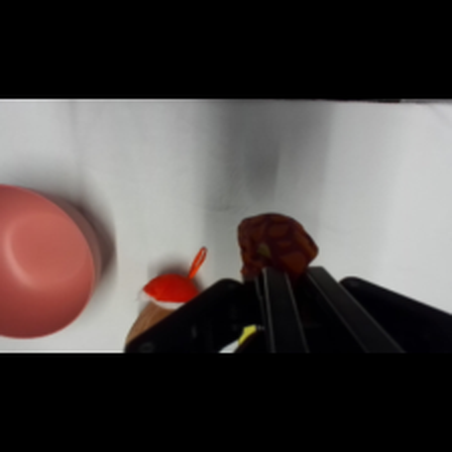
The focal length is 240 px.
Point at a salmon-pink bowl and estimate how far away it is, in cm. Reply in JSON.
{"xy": [49, 253], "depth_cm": 31.6}
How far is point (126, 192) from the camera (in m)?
0.30
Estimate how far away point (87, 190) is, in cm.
30.1
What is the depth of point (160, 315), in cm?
27.8
